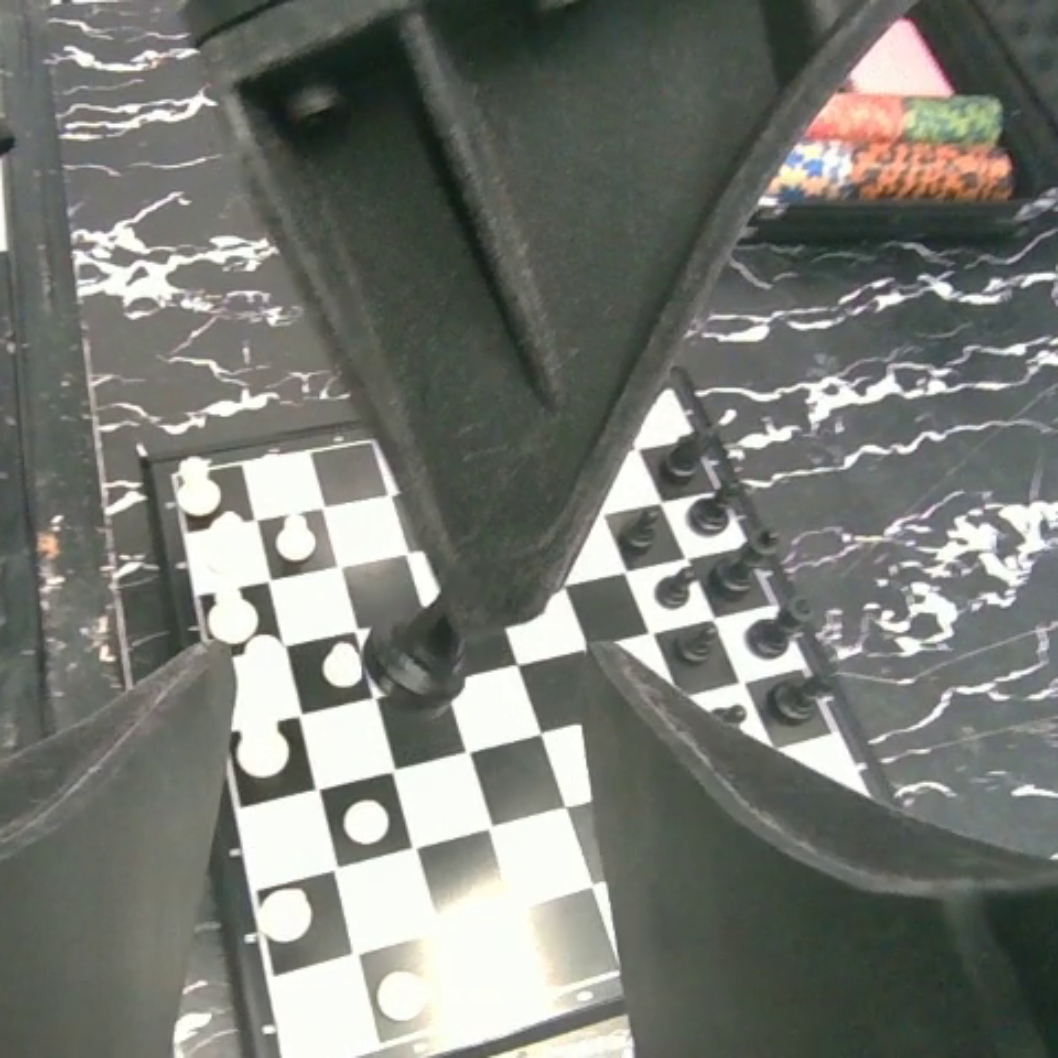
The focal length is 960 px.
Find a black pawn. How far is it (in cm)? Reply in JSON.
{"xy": [768, 638], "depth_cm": 42.8}
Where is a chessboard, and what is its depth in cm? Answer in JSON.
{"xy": [411, 882], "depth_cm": 36.8}
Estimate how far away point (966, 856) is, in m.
0.07
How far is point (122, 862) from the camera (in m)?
0.09
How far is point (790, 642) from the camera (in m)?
0.43
